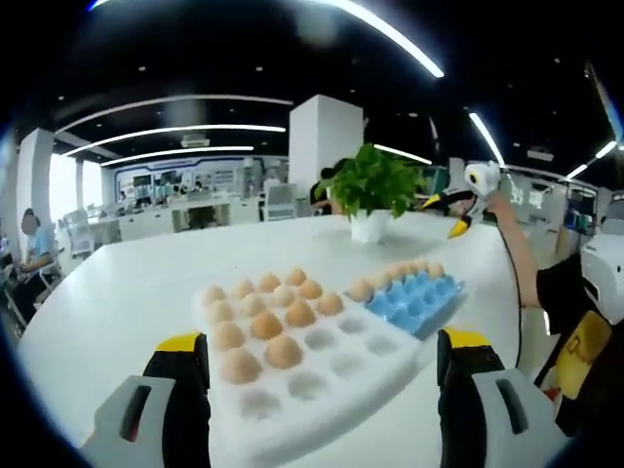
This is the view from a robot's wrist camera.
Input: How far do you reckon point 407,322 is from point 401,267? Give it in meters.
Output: Somewhere around 0.153 m.
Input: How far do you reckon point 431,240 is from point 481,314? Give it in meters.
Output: Somewhere around 0.558 m.
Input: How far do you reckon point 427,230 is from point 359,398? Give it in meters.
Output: Somewhere around 1.020 m.
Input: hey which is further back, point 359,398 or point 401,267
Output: Point 401,267 is farther.
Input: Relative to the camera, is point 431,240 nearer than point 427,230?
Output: yes
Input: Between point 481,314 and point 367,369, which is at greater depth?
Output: Point 481,314 is more distant.
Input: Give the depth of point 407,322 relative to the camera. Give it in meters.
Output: Maybe 0.265 m.
